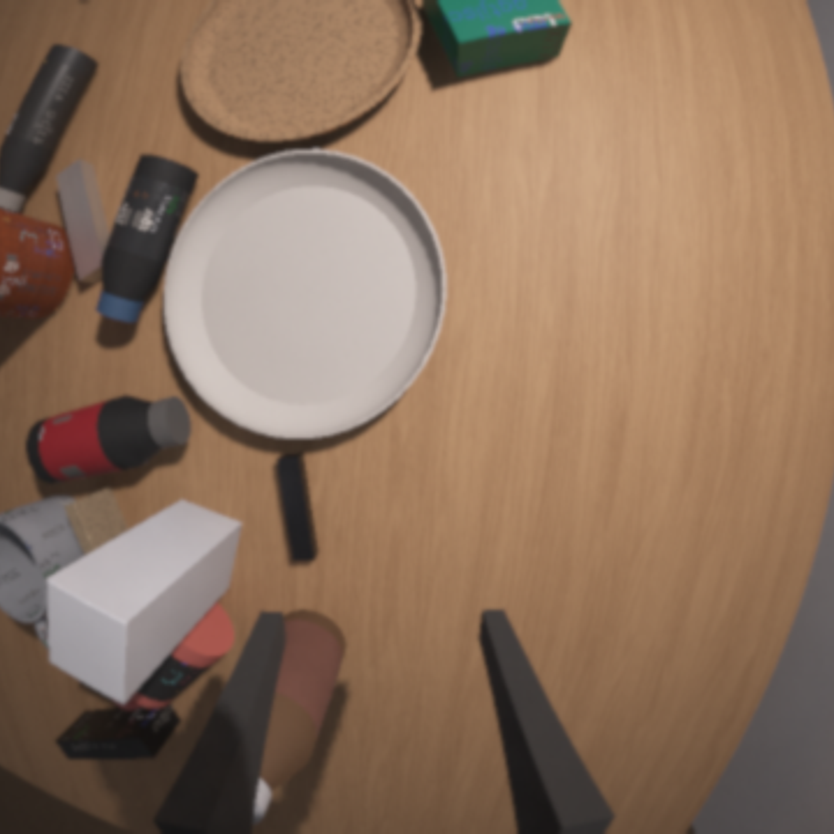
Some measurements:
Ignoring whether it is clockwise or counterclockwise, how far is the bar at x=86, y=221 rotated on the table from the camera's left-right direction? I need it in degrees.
70°
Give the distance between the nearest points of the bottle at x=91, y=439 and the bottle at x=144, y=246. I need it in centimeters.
5 cm
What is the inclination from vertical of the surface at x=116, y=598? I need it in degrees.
0°
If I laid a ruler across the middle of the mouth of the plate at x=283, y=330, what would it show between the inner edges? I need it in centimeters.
17 cm
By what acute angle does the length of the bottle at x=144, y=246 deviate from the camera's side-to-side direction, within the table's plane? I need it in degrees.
69°
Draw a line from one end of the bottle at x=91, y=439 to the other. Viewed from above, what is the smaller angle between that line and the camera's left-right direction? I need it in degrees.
11°
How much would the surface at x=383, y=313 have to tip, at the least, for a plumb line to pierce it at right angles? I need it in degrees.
0°
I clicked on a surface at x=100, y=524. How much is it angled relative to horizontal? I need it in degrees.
90°
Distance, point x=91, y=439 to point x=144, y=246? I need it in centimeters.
12 cm
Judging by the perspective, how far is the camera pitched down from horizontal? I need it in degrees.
83°
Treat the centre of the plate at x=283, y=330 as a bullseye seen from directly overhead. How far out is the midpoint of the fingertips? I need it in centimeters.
14 cm
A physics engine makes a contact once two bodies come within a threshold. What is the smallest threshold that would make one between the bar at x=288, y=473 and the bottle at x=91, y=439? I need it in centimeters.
6 cm
